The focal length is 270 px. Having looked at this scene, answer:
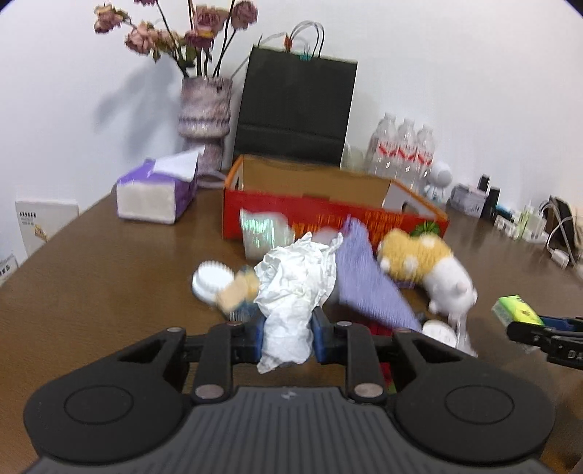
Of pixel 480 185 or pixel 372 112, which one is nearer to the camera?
pixel 372 112

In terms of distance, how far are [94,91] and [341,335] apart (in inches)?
36.57

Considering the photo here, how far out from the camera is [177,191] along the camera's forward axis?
1.176 feet

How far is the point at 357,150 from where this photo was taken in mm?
716

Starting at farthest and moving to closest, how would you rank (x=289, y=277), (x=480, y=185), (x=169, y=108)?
1. (x=480, y=185)
2. (x=169, y=108)
3. (x=289, y=277)

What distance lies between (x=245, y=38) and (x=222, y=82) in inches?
7.19

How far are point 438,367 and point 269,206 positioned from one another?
277 mm

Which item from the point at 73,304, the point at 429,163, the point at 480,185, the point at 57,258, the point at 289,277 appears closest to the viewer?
the point at 289,277

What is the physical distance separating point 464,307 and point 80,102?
3.448 ft

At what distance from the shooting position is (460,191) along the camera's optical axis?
745 millimetres

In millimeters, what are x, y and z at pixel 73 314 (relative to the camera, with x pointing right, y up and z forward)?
(-200, -64, 184)

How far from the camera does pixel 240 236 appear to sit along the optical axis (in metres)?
0.340

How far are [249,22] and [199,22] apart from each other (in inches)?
4.20

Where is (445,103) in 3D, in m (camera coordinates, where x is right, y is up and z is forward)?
(0.473, 0.435, 0.650)

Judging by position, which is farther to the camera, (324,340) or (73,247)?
(73,247)

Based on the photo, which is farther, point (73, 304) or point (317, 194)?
point (317, 194)

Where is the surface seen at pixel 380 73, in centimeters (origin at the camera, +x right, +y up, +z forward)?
(24.8, 47.6, 61.6)

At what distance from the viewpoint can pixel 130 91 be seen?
59.3 centimetres

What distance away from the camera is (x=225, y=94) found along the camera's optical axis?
0.551 meters

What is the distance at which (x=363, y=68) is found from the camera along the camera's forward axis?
2.002ft

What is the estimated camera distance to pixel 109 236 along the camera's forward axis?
0.313 metres

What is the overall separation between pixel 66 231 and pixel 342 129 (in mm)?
587

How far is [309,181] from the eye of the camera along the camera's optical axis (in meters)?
0.541
